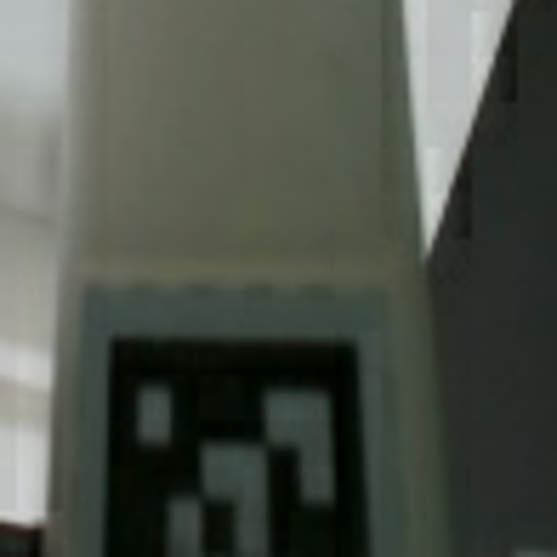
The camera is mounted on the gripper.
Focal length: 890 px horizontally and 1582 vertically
The spot at pixel (485,110): more than 13 in from the lens or not? Yes or no?
=> no
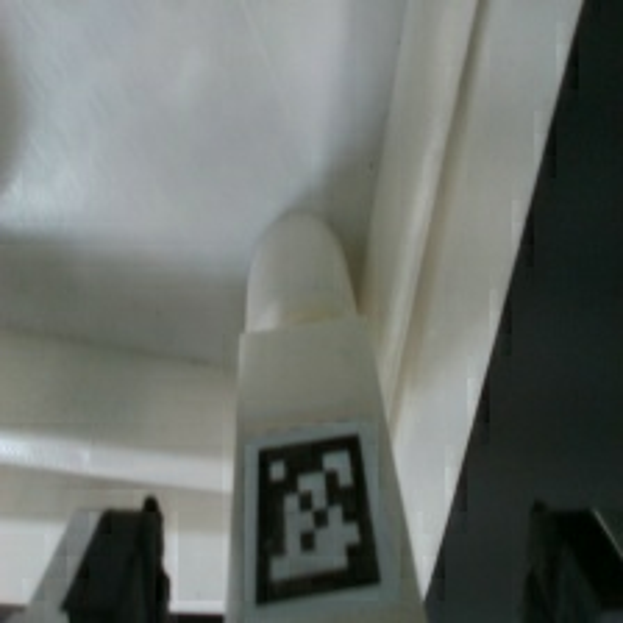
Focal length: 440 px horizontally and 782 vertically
The leg at (312,418): more than 3 in from the lens or not? Yes or no?
=> yes
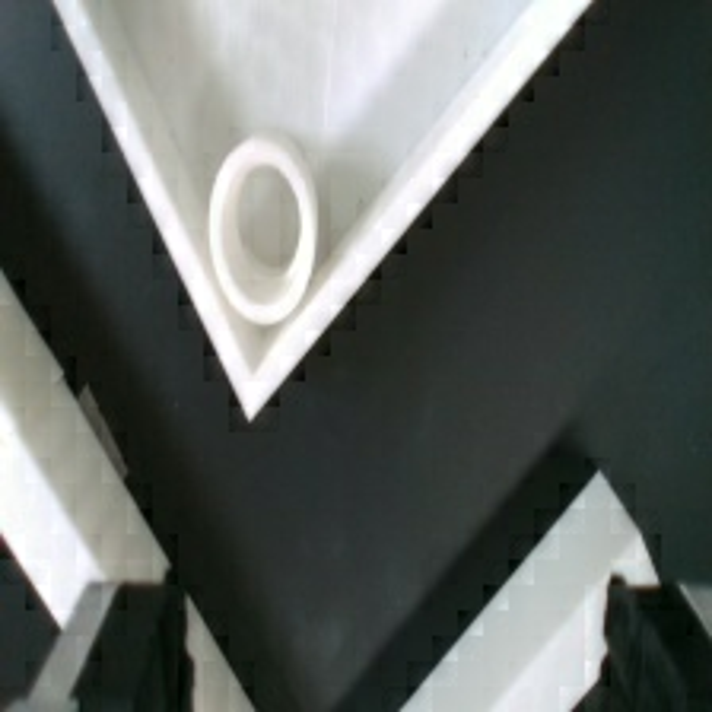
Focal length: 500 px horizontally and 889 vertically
The round socket at (262,230): more than 4.5 in from the lens or not? Yes or no?
=> yes
